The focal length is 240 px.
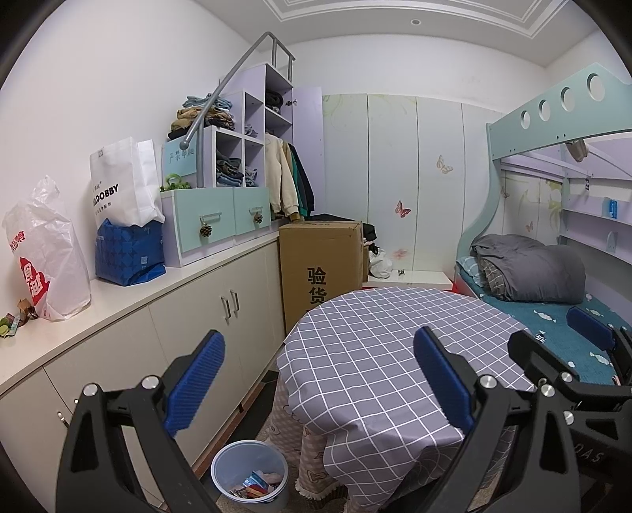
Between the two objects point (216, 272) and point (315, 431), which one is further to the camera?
point (216, 272)

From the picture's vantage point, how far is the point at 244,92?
1058mm

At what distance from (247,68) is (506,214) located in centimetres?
227.4

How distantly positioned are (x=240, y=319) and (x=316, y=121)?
1560mm

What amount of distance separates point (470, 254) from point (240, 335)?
1.75 metres

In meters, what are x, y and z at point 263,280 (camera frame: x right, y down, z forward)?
(-0.284, 0.089, 1.236)

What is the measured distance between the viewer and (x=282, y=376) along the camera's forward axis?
1.372ft

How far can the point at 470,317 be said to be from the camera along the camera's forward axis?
0.53 meters

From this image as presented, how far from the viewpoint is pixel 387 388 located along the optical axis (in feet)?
1.12

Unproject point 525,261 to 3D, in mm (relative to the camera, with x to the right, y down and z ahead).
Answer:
(1287, -14, 1094)

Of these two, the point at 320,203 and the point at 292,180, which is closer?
the point at 292,180

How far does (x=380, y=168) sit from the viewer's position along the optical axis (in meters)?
1.75

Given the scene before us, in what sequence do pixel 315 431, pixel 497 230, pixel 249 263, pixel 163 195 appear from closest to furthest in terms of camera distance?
pixel 315 431, pixel 163 195, pixel 249 263, pixel 497 230

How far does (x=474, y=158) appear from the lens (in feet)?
4.97

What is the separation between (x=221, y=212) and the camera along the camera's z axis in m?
1.01

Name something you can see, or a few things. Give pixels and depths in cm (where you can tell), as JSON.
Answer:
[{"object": "counter", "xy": [157, 284], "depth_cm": 64.1}, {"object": "cardboard box", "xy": [320, 264], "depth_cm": 133.0}, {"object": "pale blue trash bin", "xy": [249, 474]}]

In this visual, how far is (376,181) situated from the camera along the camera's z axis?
1.79 meters

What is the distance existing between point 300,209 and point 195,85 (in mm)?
1091
